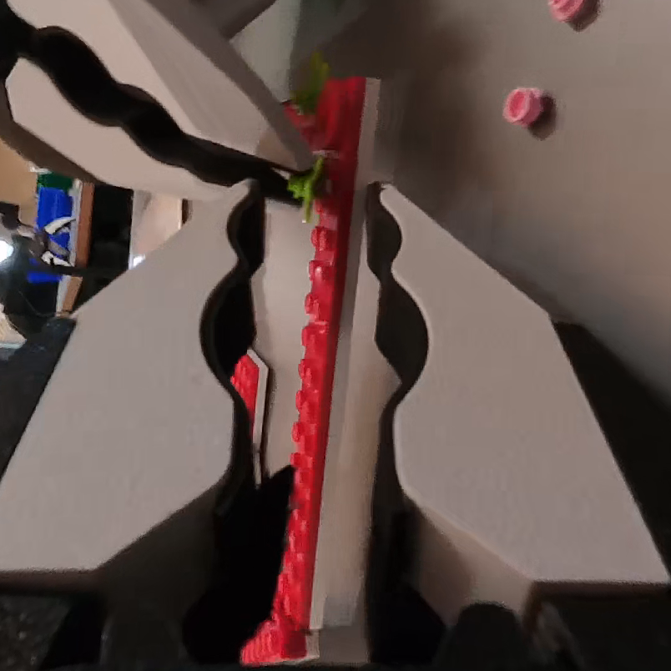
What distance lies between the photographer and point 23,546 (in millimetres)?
67

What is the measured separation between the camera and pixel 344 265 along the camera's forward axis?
0.498 feet

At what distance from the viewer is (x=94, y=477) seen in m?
0.07

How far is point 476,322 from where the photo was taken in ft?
0.32

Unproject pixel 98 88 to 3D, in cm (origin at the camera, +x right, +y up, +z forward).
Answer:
(-6.5, 6.9, 17.3)

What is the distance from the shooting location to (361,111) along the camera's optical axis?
14.2cm

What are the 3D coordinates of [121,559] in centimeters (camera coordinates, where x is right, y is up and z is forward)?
(-2.1, -2.1, 6.7)

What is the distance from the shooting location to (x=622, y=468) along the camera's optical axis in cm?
7.8

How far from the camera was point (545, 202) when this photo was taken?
125 millimetres

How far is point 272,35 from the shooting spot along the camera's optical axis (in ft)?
0.93

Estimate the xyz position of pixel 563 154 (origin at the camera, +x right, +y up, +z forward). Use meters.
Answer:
(0.041, 0.034, 0.121)

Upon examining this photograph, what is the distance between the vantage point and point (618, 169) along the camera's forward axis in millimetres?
110
